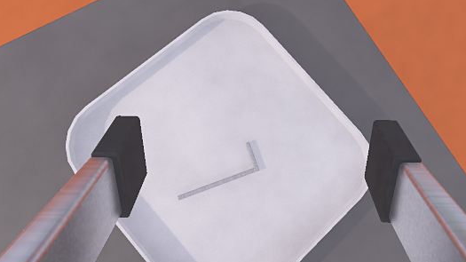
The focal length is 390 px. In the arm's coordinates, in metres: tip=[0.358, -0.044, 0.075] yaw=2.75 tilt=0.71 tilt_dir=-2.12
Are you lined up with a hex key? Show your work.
Hex key: pixel (225, 179)
Where the gripper would land if it went straight down: (226, 170)
Offset right in the picture ≈ 0.000 m
Offset up in the picture ≈ -0.007 m
Picture right, in the arm's axes = (cos(yaw), sin(yaw)) = (cos(2.75), sin(2.75)) = (-0.924, 0.382)
Picture up, in the arm's axes = (-sin(yaw), cos(yaw)) = (-0.382, -0.924)
Move = offset right × picture right + offset up × picture up = 0.000 × (-0.924, 0.382) + (-0.007) × (-0.382, -0.924) = (0.003, 0.006) m
Goal = tip + move = (0.358, -0.044) + (0.003, 0.006) = (0.361, -0.038) m
Distance to move = √(0.003² + 0.006²) = 0.007 m
Lined up (within 0.02 m)? 0.007 < 0.02, so yes
